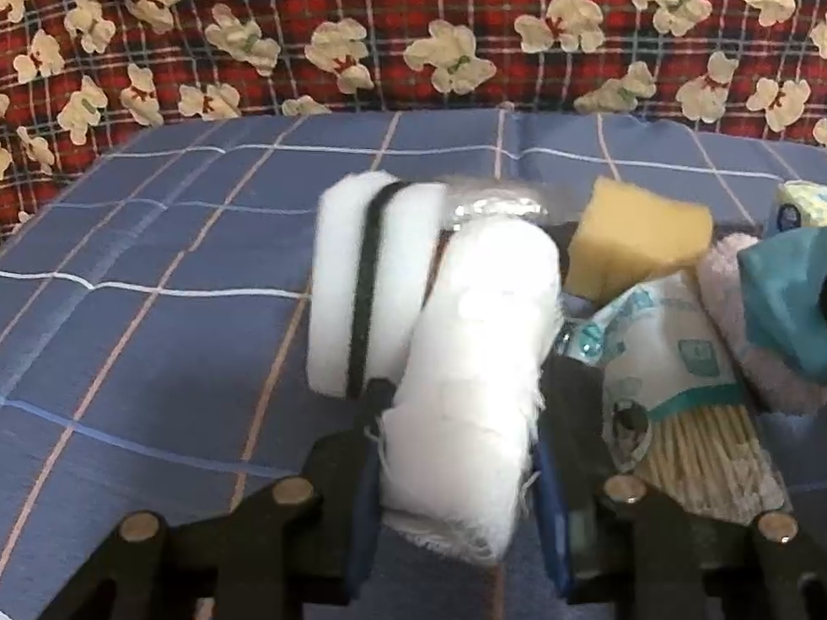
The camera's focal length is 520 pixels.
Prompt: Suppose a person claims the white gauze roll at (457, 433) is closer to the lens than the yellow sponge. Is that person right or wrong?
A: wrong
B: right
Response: B

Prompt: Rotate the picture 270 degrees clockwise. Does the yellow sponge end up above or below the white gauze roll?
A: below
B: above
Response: B

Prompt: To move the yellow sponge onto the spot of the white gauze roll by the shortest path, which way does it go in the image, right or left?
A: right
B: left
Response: B

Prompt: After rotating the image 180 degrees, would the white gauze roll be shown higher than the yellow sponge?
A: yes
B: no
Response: A

